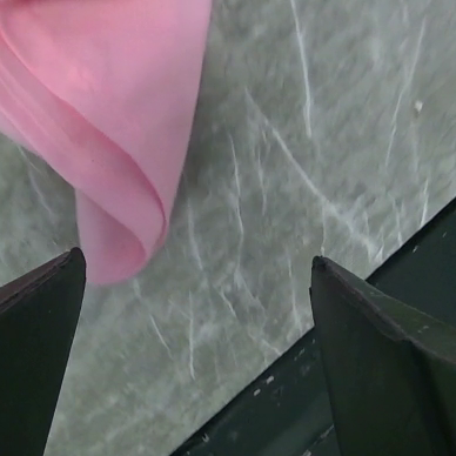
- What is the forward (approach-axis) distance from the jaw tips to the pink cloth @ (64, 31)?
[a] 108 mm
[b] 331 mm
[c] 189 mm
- [a]
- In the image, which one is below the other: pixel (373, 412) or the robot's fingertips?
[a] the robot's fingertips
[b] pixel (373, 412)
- [b]
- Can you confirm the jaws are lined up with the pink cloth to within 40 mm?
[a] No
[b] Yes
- [a]
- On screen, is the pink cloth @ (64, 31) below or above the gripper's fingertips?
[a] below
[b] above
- [b]
